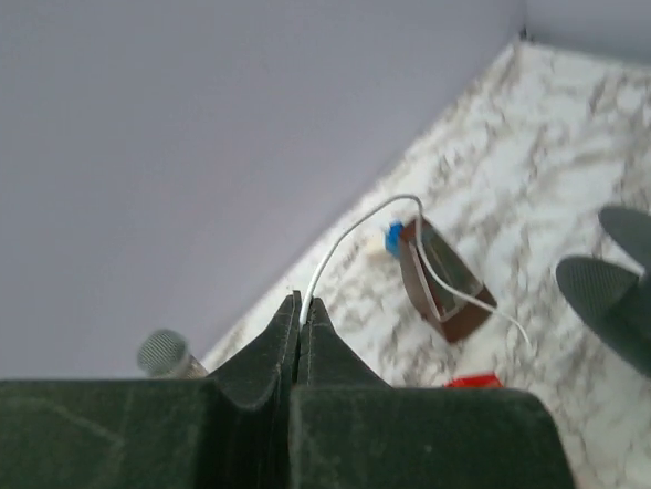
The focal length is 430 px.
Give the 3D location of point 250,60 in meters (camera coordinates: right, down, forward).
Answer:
(-0.102, -0.248, 0.585)

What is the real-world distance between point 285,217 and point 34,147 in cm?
38.5

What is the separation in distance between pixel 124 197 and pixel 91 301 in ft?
0.531

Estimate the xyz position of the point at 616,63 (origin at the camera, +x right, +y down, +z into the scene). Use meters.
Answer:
(0.516, -0.321, 0.767)

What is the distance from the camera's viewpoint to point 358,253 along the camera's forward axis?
779 millimetres

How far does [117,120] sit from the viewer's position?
51.8 cm

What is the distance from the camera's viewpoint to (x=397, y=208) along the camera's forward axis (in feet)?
2.613

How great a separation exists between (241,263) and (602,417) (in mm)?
561

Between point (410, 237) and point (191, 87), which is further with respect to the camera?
point (191, 87)

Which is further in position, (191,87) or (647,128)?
(647,128)

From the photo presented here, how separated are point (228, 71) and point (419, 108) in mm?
410

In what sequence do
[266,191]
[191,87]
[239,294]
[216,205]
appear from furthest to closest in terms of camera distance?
[239,294], [266,191], [216,205], [191,87]

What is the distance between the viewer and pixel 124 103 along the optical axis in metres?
0.515

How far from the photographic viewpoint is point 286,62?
621 millimetres

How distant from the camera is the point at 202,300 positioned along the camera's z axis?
0.735 m

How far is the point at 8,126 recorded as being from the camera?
18.03 inches

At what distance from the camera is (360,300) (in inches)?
28.66
